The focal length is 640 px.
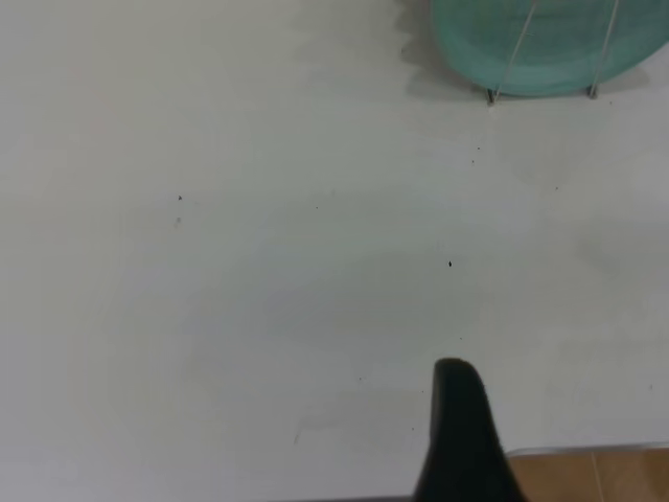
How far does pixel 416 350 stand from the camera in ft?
1.43

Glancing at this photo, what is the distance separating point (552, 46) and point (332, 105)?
179mm

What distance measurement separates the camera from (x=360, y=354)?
43.5cm

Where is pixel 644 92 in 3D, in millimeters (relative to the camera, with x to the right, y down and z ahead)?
(248, -136, 530)

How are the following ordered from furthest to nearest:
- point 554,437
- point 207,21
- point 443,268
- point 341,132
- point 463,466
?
point 207,21, point 341,132, point 443,268, point 554,437, point 463,466

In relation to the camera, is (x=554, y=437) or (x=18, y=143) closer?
(x=554, y=437)

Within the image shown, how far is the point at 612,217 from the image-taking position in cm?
47.6

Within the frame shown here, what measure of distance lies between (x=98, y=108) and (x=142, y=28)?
95 millimetres

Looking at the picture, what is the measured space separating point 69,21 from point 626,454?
58.0cm

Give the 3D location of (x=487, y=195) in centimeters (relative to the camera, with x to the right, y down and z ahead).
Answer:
(11.1, -4.9, 48.9)

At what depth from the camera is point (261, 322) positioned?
44.9 cm

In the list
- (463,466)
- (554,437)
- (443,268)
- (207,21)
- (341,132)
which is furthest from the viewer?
(207,21)

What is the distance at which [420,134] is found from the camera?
52.0 centimetres

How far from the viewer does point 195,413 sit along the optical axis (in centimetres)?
42.2

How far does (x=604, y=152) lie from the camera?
0.50 m

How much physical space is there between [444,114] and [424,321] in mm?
185

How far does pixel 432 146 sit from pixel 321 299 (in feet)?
0.52

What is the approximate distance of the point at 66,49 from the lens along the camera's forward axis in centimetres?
57.8

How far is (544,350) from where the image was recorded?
43.1 cm

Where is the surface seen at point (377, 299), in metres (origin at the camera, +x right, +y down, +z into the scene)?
(0.025, 0.029, 0.453)

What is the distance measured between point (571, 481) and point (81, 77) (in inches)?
19.66

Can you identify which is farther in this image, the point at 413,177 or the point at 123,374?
the point at 413,177

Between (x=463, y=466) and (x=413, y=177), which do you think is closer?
(x=463, y=466)
